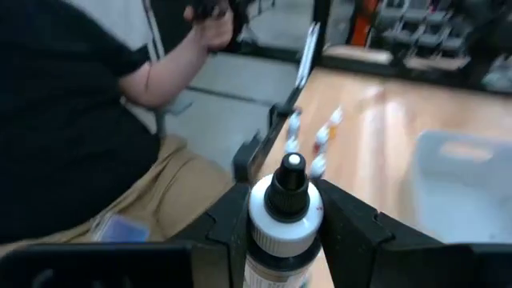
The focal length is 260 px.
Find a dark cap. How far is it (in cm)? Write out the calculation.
Location: (288, 203)
Opposite edges: (268, 187), (307, 187)
Size in the image = 307 − 268 = 39 px
Physical size ≈ 1.3 cm
Distance from the camera = focal length × physical size ÷ size in the image = 260 × 1.3 ÷ 39 = 8.7 cm
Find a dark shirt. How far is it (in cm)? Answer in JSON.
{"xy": [73, 105], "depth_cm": 51.1}
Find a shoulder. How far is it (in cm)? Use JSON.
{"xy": [258, 215], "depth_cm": 8.9}
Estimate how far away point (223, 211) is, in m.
0.076
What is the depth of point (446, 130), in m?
0.482
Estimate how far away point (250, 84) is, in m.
2.308
